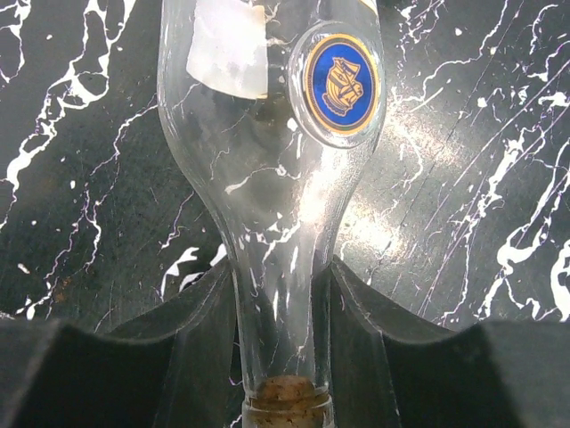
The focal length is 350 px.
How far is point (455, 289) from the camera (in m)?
0.22
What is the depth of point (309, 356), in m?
0.11
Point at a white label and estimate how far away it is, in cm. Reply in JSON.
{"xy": [228, 49], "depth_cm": 10.5}
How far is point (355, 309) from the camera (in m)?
0.09
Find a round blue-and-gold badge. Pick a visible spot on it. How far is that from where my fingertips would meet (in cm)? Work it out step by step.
Where the fingertips would meet: pixel (281, 264), depth ≈ 14.9 cm
Round blue-and-gold badge: pixel (341, 75), depth ≈ 10.8 cm
Forward = object depth − fingertip depth = 10.8 − 14.9 = -4.1 cm
Right of the fingertips ≈ 1.9 cm
Down from the fingertips ≈ -6.4 cm
Distance = √(forward² + right² + down²) = √((-4.1)² + 1.9² + (-6.4)²) = 7.8 cm
